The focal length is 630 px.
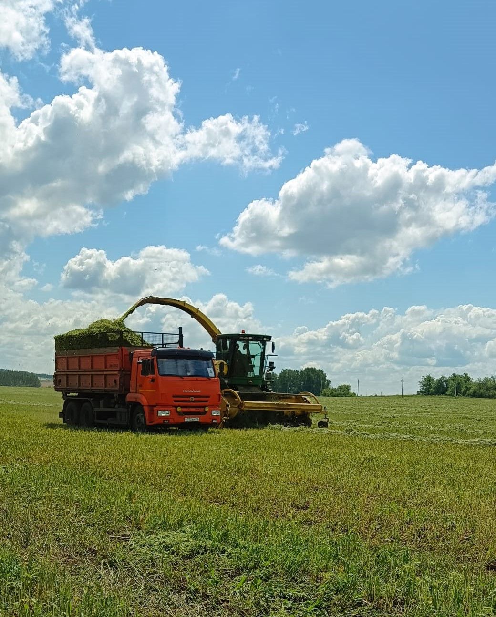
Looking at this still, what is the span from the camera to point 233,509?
26.6 ft

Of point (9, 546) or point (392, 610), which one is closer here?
point (392, 610)

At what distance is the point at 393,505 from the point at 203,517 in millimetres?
2736

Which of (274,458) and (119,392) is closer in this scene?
(274,458)

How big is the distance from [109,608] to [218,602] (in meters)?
0.93

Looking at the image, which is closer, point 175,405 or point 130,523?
point 130,523

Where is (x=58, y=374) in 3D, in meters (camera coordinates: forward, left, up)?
(24.34, 7.38, -2.55)

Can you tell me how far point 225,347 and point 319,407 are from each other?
178 inches

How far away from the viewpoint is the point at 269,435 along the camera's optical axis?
18672 millimetres

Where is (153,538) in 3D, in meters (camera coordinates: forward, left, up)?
(6.57, 0.99, -2.41)

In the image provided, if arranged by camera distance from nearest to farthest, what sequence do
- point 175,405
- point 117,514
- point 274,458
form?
1. point 117,514
2. point 274,458
3. point 175,405

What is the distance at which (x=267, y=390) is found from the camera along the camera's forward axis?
2500 centimetres

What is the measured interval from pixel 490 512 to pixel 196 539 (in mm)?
4321

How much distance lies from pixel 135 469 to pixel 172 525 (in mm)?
4286

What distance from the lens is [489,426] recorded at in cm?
2859

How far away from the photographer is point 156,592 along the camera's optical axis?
17.6 feet

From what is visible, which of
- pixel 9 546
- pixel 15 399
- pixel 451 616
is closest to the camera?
pixel 451 616

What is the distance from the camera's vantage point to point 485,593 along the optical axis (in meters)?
5.45

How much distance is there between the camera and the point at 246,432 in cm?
1961

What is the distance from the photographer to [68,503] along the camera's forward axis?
817 centimetres

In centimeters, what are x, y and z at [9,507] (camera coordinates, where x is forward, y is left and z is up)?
(802, 305, -255)

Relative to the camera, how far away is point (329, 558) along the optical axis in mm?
5973

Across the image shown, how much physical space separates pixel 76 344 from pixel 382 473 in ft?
49.1
